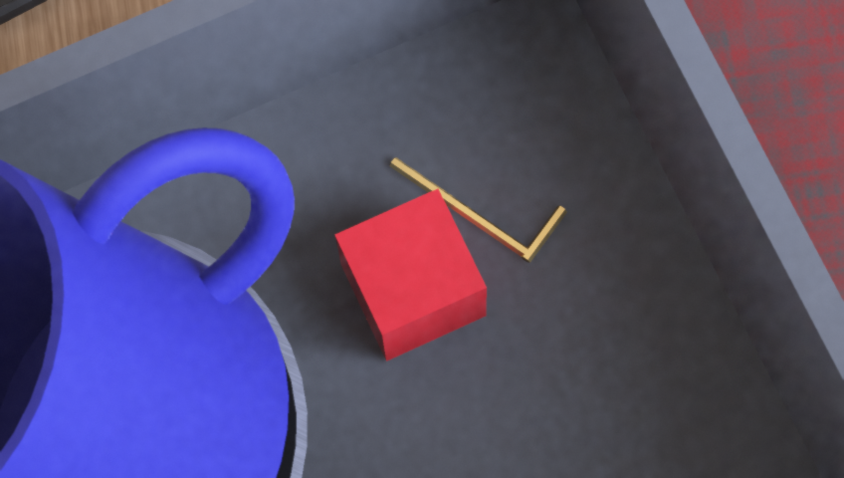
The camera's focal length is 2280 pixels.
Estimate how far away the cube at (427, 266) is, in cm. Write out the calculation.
Physical size ≈ 3.3 cm
Edges: (357, 299), (467, 248)
Apparent size = sqrt((467 - 357)^2 + (299 - 248)^2) = 121 px
Distance from the camera = focal length * physical size / apparent size = 2280 * 3.3 / 121 = 62.2 cm
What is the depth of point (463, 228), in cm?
63.5
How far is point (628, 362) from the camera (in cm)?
62.3
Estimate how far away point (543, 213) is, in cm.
63.6
